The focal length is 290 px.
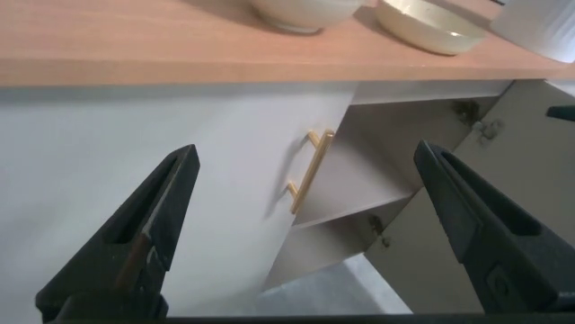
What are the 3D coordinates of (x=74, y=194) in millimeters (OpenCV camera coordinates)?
(-161, 21, 218)

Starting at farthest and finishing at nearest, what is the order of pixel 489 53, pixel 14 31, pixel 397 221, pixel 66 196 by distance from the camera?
pixel 397 221
pixel 489 53
pixel 66 196
pixel 14 31

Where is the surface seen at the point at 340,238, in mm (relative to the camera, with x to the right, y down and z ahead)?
(152, 201, 814)

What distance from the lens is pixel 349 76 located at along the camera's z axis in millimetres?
238

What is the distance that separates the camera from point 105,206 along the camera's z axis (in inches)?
9.59

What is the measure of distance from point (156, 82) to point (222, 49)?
46 millimetres

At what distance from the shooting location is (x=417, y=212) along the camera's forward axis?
64.7 cm

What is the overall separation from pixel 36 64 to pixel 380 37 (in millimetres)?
286

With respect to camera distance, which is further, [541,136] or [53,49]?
[541,136]

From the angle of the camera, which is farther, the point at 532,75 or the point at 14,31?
the point at 532,75

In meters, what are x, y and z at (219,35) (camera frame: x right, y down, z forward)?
(-0.045, -0.089, 0.197)

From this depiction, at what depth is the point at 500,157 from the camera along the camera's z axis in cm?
48.3

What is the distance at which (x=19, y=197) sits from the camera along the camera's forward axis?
19.9 centimetres

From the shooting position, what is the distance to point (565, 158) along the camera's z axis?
1.371 feet

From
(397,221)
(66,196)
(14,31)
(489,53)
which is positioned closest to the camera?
(14,31)

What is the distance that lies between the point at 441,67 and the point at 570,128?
10.89 inches

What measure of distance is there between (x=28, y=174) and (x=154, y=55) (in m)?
0.12

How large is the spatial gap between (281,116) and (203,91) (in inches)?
2.98

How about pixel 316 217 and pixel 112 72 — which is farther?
pixel 316 217

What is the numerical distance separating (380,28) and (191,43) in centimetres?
23.7

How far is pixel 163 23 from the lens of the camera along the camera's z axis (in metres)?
0.18

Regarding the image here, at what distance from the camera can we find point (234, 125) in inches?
9.32

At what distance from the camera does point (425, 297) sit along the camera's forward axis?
69.3 centimetres
